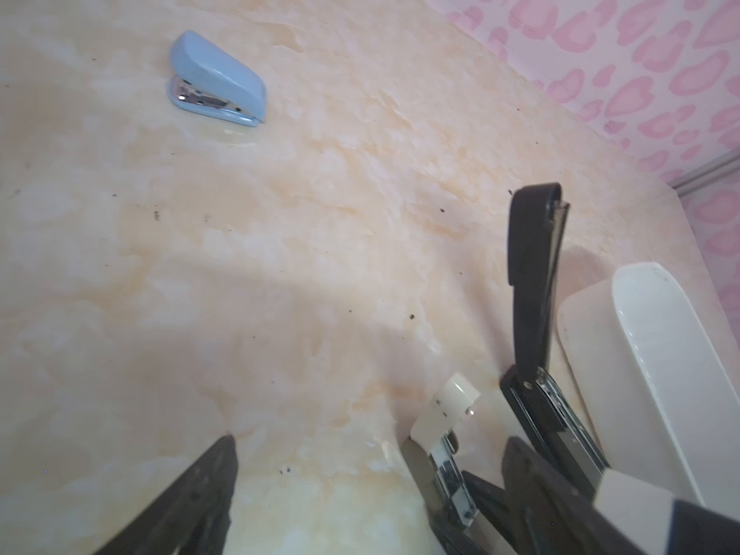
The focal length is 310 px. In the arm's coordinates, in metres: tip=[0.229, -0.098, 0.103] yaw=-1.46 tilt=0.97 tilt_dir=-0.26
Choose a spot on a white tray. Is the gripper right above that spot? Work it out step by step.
White tray: pixel (607, 328)
Going straight down, the gripper lands at: (281, 441)
Error right in the picture ~ 0.258 m
Error up in the picture ~ 0.075 m
Picture right, in the arm's axes = (cos(yaw), sin(yaw)) = (cos(-1.46), sin(-1.46)) = (0.111, -0.994)
Picture up, in the arm's axes = (-sin(yaw), cos(yaw)) = (0.994, 0.111)
Move = error right * picture right + error up * picture up = 0.258 * (0.111, -0.994) + 0.075 * (0.994, 0.111) = (0.103, -0.248) m
Target = tip + move = (0.229, -0.098) + (0.103, -0.248) = (0.332, -0.346) m
Distance to move = sqrt(0.103**2 + (-0.248)**2) = 0.269 m
Lined up (within 0.02 m)? 0.269 >= 0.02, so no
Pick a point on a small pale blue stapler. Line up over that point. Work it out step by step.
Small pale blue stapler: pixel (216, 87)
Going straight down, the gripper lands at: (281, 441)
Error right in the picture ~ -0.069 m
Error up in the picture ~ 0.197 m
Picture right, in the arm's axes = (cos(yaw), sin(yaw)) = (cos(-1.46), sin(-1.46)) = (0.111, -0.994)
Picture up, in the arm's axes = (-sin(yaw), cos(yaw)) = (0.994, 0.111)
Move = error right * picture right + error up * picture up = -0.069 * (0.111, -0.994) + 0.197 * (0.994, 0.111) = (0.188, 0.090) m
Target = tip + move = (0.229, -0.098) + (0.188, 0.090) = (0.417, -0.008) m
Distance to move = sqrt(0.188**2 + 0.090**2) = 0.208 m
Lined up already (within 0.02 m)? 0.208 >= 0.02, so no
